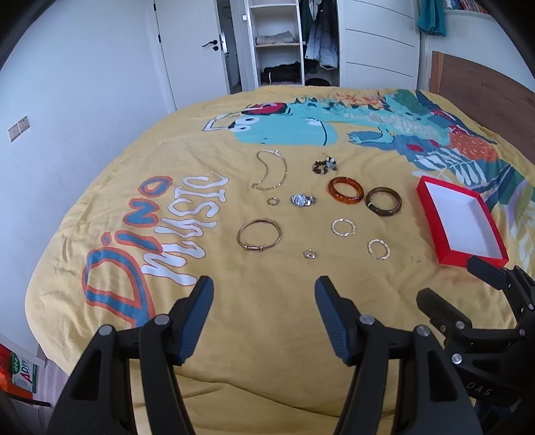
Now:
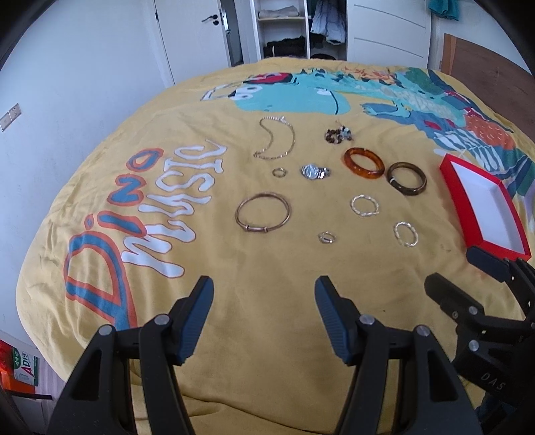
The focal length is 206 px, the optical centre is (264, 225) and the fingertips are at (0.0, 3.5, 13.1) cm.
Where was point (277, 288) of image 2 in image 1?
[271, 293]
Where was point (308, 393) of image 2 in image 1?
[296, 373]
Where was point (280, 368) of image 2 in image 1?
[273, 353]
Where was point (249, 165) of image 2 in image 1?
[248, 195]
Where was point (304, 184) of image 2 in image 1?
[293, 211]
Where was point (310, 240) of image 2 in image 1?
[297, 256]
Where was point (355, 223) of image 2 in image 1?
[334, 242]
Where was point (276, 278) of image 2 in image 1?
[270, 285]
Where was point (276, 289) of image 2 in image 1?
[270, 293]
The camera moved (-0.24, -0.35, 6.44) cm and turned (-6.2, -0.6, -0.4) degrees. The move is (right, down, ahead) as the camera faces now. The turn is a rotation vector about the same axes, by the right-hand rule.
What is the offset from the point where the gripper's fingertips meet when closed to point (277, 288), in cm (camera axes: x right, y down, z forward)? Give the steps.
Same point in image 1: (271, 293)
Lens distortion: small
Without the rotation = (271, 293) rotated by (6.2, 0.6, 0.4) degrees = (273, 269)
Disparity in y = 269 - 288 = -19 px
Pixels from centre = 269 - 225 = 44 px
Depth = (focal length × move down - pixels from centre × move ahead) / disparity = (206 × (-0.35) - 44 × 6.44) / (-19) = (-72.1 - 283.36) / (-19) = -355.46 / (-19) = 18.7 cm
Right of the camera ≈ 1.2 cm
Down from the camera ≈ 6.0 cm
Offset = (right, down, depth) - fingertips = (1.2, 6.0, 18.7) - (0.0, 3.5, 13.1) = (1.2, 2.5, 5.6) cm
Between the fingers? no
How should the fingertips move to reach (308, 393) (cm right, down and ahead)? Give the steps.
Same point in image 1: (296, 373)
Lens distortion: too large to triangulate
Depth ≈ 13.0 cm
Right of the camera ≈ 3.7 cm
Down from the camera ≈ 14.4 cm
Offset = (right, down, depth) - fingertips = (3.7, 14.4, 13.0) - (0.0, 3.5, 13.1) = (3.7, 10.9, -0.1) cm
Between the fingers? no
